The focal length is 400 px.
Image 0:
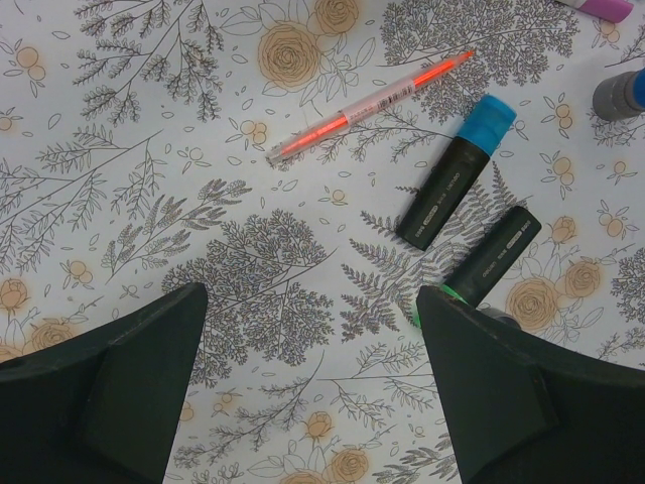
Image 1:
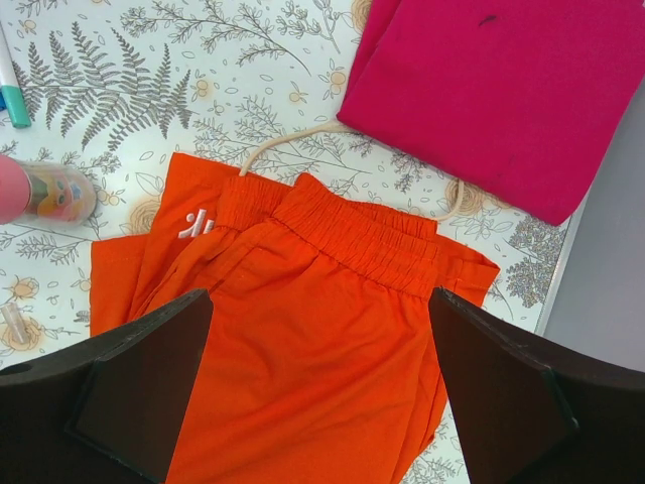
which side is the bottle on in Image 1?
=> left
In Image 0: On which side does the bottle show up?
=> right
